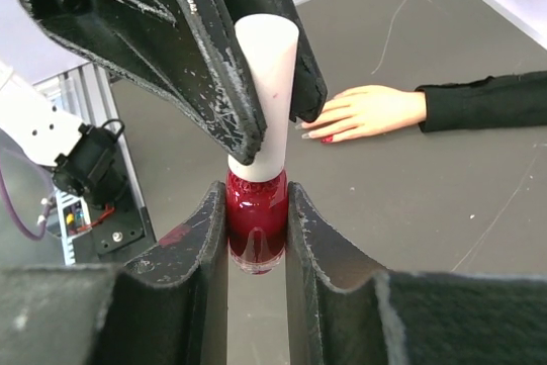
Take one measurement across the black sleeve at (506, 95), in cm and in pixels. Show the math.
Real size ~ 7.8 cm
Endpoints: (505, 75), (508, 127)
Size in the image = sqrt((508 - 505)**2 + (127 - 75)**2) = 52 px
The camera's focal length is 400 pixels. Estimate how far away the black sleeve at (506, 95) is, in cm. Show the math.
Depth = focal length * real size / size in the image = 400 * 7.8 / 52 = 60.0 cm
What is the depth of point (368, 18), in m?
0.762
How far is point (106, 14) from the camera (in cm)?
11.3
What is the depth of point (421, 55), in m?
0.695
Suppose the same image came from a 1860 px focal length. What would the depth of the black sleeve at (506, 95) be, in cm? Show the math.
Depth = focal length * real size / size in the image = 1860 * 7.8 / 52 = 279.0 cm
